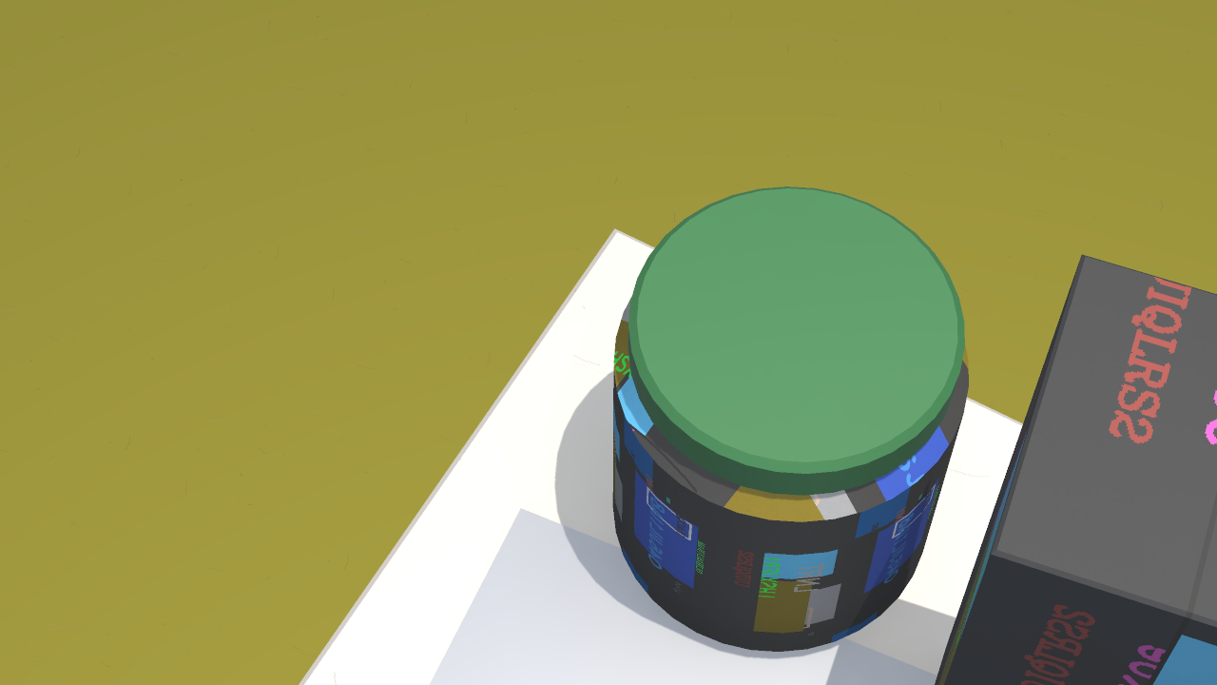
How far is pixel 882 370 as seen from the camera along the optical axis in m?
0.51

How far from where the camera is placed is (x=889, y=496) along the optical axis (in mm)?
511

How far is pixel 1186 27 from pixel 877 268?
3.862ft

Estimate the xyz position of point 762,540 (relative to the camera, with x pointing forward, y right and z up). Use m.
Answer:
(0.518, 0.037, -0.048)

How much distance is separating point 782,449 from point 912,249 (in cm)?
6.5

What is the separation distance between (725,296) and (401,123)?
3.536 feet

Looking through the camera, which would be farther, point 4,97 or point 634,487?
point 4,97

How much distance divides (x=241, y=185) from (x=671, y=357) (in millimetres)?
1075

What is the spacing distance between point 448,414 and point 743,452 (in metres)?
0.96

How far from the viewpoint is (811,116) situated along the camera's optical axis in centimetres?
157.2

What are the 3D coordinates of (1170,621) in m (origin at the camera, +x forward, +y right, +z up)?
(0.380, 0.100, -0.050)

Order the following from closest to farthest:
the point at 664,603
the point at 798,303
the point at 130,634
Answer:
the point at 798,303
the point at 664,603
the point at 130,634

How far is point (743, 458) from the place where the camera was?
495 millimetres

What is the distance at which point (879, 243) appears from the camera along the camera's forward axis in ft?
1.72

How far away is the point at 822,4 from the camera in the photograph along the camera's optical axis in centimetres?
162.7

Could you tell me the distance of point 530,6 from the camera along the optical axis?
162.6cm

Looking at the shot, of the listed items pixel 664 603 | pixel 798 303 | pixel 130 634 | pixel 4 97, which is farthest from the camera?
pixel 4 97

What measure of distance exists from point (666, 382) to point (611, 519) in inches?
4.27

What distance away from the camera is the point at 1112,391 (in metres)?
0.40

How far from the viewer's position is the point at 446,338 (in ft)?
4.83

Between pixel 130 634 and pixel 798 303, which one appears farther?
pixel 130 634

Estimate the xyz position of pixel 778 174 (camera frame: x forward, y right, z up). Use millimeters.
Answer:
(1545, 123, 122)
